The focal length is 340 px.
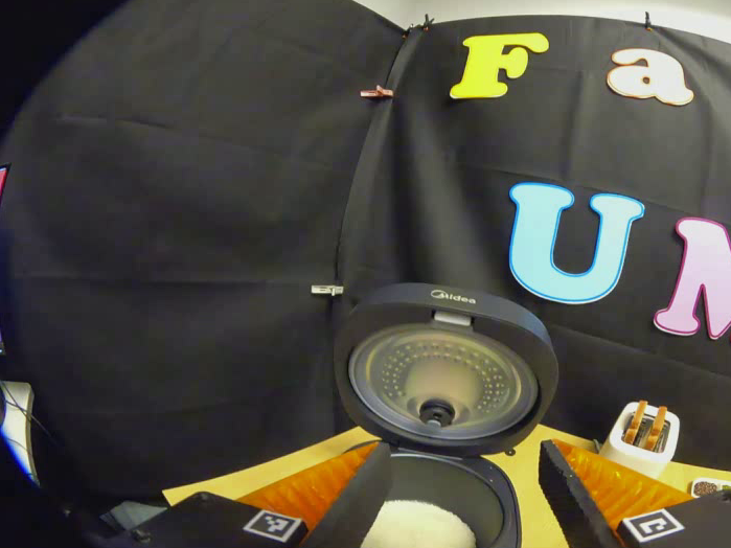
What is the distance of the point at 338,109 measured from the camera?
936 millimetres

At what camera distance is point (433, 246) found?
885 mm

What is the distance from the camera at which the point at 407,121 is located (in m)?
0.969

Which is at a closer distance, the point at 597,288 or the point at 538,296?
the point at 597,288

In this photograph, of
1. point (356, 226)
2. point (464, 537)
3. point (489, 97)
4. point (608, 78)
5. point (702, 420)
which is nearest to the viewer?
point (464, 537)

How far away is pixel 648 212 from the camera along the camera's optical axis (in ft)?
1.733

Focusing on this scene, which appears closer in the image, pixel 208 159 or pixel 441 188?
pixel 208 159

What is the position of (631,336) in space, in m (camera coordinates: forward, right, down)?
(0.545, 0.568, 0.152)

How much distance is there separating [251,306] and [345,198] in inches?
18.46

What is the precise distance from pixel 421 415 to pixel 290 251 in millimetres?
709

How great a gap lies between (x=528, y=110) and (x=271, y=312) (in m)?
0.954

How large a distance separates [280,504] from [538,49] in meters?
1.150

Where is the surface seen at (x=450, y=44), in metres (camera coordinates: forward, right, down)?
(0.886, 0.206, -0.920)

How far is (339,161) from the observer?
99.5cm

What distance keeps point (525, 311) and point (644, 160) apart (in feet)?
2.140

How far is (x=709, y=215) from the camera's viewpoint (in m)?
0.420

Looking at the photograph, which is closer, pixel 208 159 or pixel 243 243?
pixel 208 159

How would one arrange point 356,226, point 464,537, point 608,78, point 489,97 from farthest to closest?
point 356,226 → point 489,97 → point 608,78 → point 464,537

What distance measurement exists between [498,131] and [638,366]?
0.782m

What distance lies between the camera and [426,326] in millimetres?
287

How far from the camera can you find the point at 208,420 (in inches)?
31.78

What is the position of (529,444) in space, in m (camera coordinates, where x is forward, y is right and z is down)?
(0.561, 0.325, 0.419)

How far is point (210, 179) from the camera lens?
74.2 centimetres
